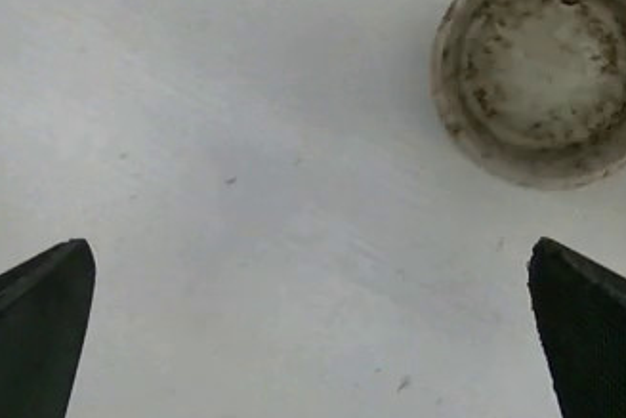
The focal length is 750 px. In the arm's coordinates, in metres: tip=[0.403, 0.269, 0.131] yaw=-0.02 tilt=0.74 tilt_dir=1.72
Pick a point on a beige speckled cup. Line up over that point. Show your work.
Beige speckled cup: pixel (558, 67)
Spot straight below the gripper: (361, 144)
Error right in the picture ~ 0.064 m
Error up in the picture ~ 0.027 m
Picture right, in the arm's axes = (cos(yaw), sin(yaw)) = (cos(-0.02), sin(-0.02)) = (1.000, -0.020)
Picture up, in the arm's axes = (-sin(yaw), cos(yaw)) = (0.020, 1.000)
Move = error right * picture right + error up * picture up = 0.064 * (1.000, -0.020) + 0.027 * (0.020, 1.000) = (0.065, 0.026) m
Target = tip + move = (0.403, 0.269) + (0.065, 0.026) = (0.468, 0.295) m
Length of the move = sqrt(0.065**2 + 0.026**2) = 0.070 m
Lined up to begin with (within 0.02 m)? 0.070 >= 0.02, so no
